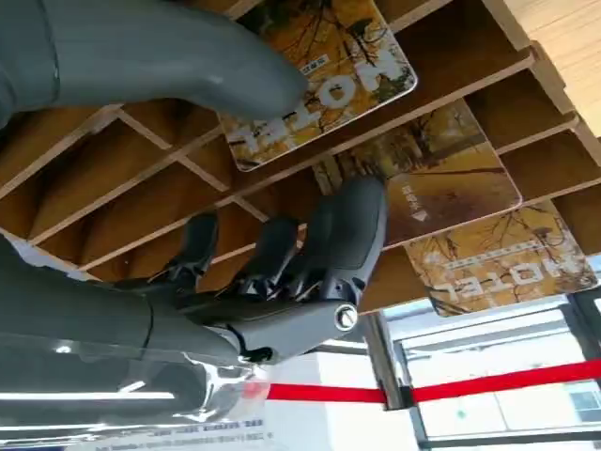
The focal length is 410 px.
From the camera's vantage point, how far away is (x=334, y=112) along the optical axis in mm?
123

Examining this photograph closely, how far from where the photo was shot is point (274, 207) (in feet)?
0.564

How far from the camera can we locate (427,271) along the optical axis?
18.7 centimetres

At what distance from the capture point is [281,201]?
0.175m

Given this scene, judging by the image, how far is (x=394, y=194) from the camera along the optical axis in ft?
0.511

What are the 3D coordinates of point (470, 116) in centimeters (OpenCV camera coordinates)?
(6.2, -4.0, 15.0)

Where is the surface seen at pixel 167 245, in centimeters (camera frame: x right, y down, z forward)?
(-6.7, 1.0, 20.1)

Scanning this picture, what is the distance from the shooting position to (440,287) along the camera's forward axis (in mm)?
185

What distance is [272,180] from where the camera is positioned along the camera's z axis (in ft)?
0.515

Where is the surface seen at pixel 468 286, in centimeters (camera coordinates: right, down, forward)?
(7.4, 2.7, 18.2)

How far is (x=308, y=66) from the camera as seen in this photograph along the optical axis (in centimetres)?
12.8

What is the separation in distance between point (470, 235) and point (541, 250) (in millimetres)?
28

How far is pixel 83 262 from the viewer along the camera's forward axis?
0.608ft
